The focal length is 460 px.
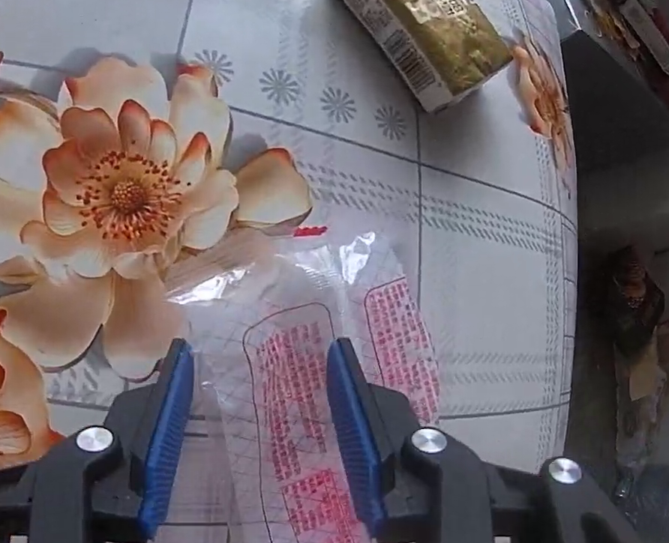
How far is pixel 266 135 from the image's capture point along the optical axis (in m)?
0.148

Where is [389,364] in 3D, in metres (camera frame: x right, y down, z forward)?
(0.020, 0.032, 0.159)

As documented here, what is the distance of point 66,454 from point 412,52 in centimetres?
17.4

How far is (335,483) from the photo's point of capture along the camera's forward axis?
0.475 ft

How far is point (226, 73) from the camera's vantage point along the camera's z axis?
0.470 feet

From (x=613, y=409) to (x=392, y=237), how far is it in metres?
1.343

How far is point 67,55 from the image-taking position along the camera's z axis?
0.115m

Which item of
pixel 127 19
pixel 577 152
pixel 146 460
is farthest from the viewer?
pixel 577 152

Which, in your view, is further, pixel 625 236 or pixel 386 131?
pixel 625 236

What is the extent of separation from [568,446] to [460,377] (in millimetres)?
1067

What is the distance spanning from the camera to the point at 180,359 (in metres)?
0.104

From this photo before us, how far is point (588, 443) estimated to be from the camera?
1054mm

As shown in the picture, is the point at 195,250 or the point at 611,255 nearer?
the point at 195,250

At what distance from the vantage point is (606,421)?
43.91 inches

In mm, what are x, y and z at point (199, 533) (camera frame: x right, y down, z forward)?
(-37, 81, 120)

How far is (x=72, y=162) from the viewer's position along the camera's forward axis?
0.114 meters

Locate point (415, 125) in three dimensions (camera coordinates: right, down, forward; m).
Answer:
(0.035, -0.060, 0.183)

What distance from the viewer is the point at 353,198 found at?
162 mm

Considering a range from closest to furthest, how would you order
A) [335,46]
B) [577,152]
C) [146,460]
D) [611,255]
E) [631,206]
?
1. [146,460]
2. [335,46]
3. [577,152]
4. [631,206]
5. [611,255]

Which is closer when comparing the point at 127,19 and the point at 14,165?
the point at 14,165

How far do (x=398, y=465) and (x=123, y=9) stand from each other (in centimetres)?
15.7

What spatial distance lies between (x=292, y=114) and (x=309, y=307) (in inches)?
2.63

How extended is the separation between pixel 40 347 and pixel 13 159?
0.055m
